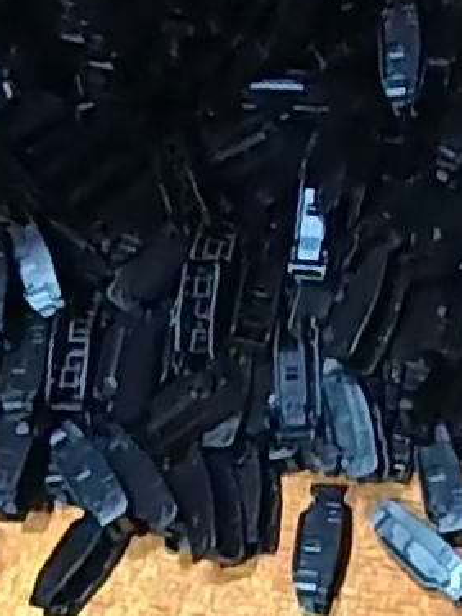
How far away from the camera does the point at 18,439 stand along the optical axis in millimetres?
387

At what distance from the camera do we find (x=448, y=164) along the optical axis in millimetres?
396

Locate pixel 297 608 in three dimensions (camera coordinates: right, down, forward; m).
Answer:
(0.025, 0.114, 0.365)

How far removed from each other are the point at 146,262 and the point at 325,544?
0.443 feet

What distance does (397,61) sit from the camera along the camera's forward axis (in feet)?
1.336

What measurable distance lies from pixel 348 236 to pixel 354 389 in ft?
0.199

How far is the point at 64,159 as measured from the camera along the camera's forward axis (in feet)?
1.378

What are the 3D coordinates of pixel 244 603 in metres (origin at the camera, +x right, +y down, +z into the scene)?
(0.005, 0.113, 0.369)

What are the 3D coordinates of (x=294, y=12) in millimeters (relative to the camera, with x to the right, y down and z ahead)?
(26, -119, 412)

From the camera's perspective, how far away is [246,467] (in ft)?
1.257

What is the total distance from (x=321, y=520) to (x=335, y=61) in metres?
0.194

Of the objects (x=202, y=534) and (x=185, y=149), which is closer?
(x=202, y=534)

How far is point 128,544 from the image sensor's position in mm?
390

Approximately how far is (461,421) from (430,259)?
67 millimetres

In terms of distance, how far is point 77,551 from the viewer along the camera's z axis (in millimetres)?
375

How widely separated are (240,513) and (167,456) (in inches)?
1.39

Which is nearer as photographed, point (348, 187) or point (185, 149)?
point (348, 187)

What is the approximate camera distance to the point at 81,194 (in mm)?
422

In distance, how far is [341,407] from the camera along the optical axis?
0.368m

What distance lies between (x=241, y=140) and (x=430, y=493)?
168mm
